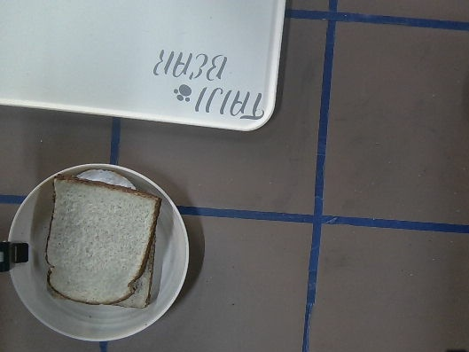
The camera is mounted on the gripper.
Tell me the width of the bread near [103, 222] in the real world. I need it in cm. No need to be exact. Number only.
11
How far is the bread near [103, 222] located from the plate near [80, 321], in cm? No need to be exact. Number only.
14
